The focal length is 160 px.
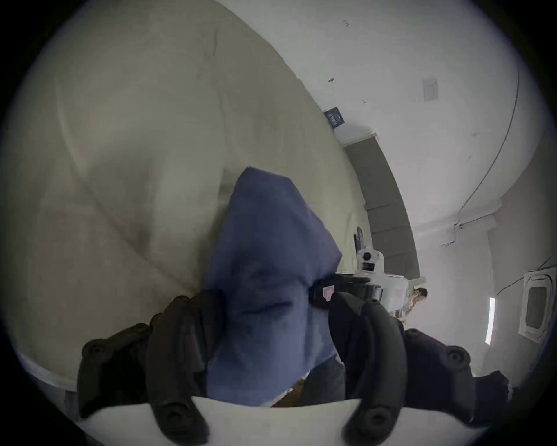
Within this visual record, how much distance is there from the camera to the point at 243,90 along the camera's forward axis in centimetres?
18.6

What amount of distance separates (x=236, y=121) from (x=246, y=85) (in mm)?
107

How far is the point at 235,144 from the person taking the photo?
0.152 metres

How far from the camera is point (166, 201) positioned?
0.291ft

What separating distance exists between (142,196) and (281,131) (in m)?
0.243

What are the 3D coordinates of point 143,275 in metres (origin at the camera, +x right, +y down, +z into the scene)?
(-0.075, 0.028, 0.068)

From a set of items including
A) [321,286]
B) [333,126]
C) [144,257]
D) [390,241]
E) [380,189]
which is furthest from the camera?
[333,126]

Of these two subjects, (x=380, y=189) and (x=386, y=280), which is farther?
(x=380, y=189)

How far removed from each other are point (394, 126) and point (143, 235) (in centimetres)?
169.8

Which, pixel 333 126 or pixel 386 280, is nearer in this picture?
pixel 386 280

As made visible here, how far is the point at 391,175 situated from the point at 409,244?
0.497 meters

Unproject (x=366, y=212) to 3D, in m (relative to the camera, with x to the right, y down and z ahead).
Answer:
(0.563, -0.072, 0.959)

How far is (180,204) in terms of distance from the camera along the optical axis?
0.319 ft

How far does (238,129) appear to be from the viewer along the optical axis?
0.160 meters

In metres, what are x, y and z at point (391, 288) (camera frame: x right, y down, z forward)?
(0.182, 0.104, 0.213)

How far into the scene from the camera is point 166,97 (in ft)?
0.291

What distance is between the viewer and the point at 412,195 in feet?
6.793

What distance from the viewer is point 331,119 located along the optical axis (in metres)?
1.084

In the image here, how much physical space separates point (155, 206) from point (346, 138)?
5.001ft

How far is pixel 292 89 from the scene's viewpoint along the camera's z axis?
0.445 m

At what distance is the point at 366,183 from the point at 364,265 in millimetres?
992

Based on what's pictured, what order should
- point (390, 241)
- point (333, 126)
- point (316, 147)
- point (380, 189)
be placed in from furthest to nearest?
point (333, 126)
point (380, 189)
point (390, 241)
point (316, 147)

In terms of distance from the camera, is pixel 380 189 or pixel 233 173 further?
pixel 380 189
